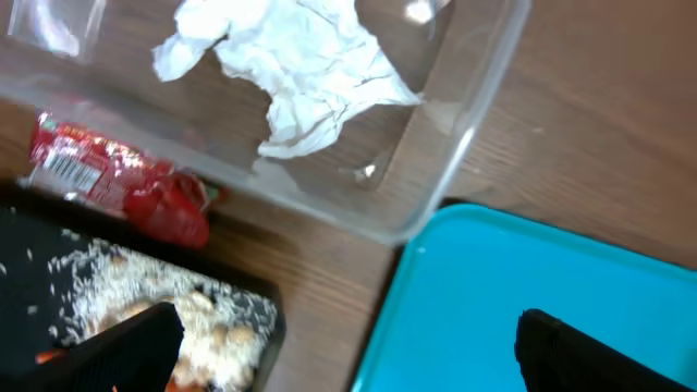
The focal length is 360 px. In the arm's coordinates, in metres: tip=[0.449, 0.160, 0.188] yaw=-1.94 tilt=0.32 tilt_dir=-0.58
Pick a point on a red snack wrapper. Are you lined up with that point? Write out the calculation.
Red snack wrapper: at (121, 188)
Going straight down, the gripper lands at: (331, 205)
Gap right in the image ≈ -0.151 m
Gap up in the image ≈ 0.016 m
Image right, in the arm's axes = (cos(yaw), sin(yaw)) = (cos(-1.94), sin(-1.94)) = (-0.361, -0.933)
Image up, in the arm's axes = (-sin(yaw), cos(yaw)) = (0.933, -0.361)
Move = gap right × image right + gap up × image up = -0.151 × (-0.361, -0.933) + 0.016 × (0.933, -0.361) = (0.069, 0.135) m
New position = tip + move = (0.449, 0.160) + (0.069, 0.135) = (0.518, 0.295) m
Length of the move = √(0.069² + 0.135²) = 0.152 m
Lined up (within 0.02 m)? 0.152 ≥ 0.02, so no
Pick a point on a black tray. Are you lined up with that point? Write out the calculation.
Black tray: at (33, 233)
Going straight down, the gripper lands at: (331, 205)
Gap right in the image ≈ -0.229 m
Gap up in the image ≈ -0.022 m
Image right, in the arm's axes = (cos(yaw), sin(yaw)) = (cos(-1.94), sin(-1.94)) = (-0.361, -0.933)
Image up, in the arm's axes = (-sin(yaw), cos(yaw)) = (0.933, -0.361)
Move = gap right × image right + gap up × image up = -0.229 × (-0.361, -0.933) + (-0.022) × (0.933, -0.361) = (0.062, 0.222) m
New position = tip + move = (0.449, 0.160) + (0.062, 0.222) = (0.511, 0.382) m
Length of the move = √(0.062² + 0.222²) = 0.230 m
Lined up (within 0.02 m)? 0.230 ≥ 0.02, so no
